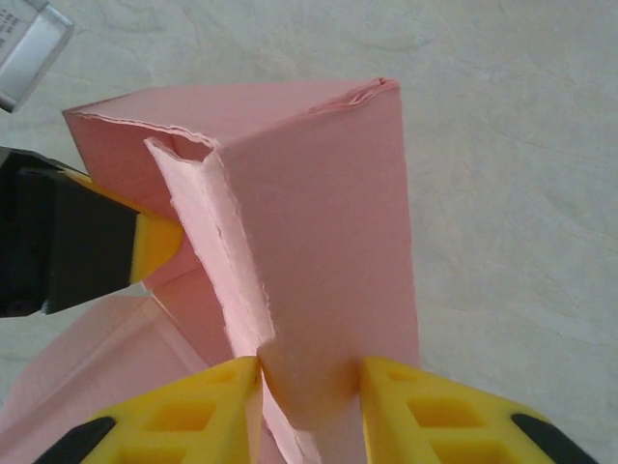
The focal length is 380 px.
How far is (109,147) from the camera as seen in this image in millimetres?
176

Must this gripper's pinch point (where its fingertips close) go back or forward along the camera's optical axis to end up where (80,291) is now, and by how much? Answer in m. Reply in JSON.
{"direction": "forward", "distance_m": 0.074}

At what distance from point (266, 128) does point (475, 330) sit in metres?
0.245

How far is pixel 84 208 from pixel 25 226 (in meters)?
0.022

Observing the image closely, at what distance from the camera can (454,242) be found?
27.8 centimetres

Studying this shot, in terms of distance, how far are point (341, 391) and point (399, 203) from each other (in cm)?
5.1

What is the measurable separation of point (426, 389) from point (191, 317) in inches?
6.78

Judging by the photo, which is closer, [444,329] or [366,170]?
[366,170]

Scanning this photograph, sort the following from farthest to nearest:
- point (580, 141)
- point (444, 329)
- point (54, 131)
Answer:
point (54, 131) > point (580, 141) > point (444, 329)

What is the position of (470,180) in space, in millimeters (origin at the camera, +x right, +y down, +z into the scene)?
(127, -40, 288)

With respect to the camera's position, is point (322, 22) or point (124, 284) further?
point (322, 22)

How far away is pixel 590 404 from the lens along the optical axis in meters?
0.243

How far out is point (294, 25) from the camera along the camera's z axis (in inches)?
13.36

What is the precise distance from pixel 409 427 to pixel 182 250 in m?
0.176

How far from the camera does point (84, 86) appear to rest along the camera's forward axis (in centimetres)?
34.7

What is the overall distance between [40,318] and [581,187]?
16.77 inches

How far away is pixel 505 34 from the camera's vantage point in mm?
315

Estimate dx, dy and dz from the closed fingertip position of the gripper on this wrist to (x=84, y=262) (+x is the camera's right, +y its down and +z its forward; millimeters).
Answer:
(-97, -22, 71)

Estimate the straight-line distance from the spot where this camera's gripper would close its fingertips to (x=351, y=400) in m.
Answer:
0.018

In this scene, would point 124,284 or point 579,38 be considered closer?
point 124,284

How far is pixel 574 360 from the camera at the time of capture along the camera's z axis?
250 millimetres

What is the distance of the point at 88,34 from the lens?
1.187ft

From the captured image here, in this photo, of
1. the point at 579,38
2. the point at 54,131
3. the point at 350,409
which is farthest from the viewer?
the point at 54,131

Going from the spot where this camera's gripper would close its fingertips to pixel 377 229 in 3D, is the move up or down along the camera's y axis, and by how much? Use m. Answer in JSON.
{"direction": "up", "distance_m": 0.036}

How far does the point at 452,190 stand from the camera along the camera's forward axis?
0.287m

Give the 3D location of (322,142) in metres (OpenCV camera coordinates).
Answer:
(0.004, -0.018, 0.076)

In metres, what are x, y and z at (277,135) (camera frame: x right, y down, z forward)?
(-0.005, -0.018, 0.070)
